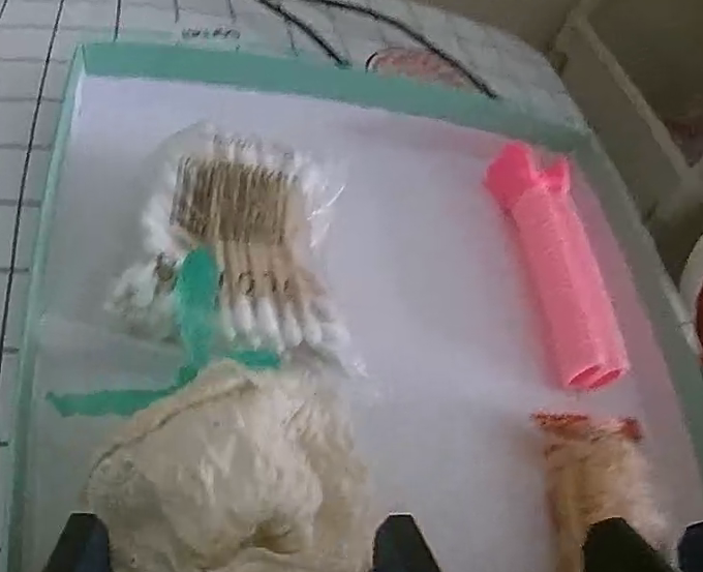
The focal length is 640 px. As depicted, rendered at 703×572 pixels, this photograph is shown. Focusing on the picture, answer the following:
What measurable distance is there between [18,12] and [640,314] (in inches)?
12.29

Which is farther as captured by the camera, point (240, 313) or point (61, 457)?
point (240, 313)

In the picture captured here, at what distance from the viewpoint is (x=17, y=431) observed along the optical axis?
0.435 feet

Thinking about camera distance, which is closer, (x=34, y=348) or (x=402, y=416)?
(x=34, y=348)

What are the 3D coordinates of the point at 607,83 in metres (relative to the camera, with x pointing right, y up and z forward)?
(0.200, 0.158, 0.446)

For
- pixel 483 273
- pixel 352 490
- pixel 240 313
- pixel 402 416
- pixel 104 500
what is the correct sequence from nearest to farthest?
1. pixel 104 500
2. pixel 352 490
3. pixel 240 313
4. pixel 402 416
5. pixel 483 273

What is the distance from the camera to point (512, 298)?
0.239 meters

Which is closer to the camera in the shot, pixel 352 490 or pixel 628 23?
pixel 352 490

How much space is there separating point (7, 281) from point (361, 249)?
11.8 cm

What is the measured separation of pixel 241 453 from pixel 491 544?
97mm

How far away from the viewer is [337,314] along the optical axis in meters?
0.177

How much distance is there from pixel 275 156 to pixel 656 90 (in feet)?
1.614

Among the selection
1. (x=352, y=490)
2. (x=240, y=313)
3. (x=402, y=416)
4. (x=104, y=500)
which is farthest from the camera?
(x=402, y=416)

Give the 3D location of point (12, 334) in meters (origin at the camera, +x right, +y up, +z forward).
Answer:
(-0.097, -0.012, 0.164)

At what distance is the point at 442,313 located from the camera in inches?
8.66

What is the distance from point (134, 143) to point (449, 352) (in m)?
0.130

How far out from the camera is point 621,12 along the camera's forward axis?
0.477 meters

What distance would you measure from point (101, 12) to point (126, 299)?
0.194 metres

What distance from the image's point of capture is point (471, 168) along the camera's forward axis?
0.911 feet

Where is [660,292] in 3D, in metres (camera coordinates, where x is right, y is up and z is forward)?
(0.129, 0.001, 0.243)

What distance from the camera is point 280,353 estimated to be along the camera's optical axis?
0.168m

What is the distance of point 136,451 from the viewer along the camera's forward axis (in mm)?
112

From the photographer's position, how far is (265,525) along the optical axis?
11.3cm
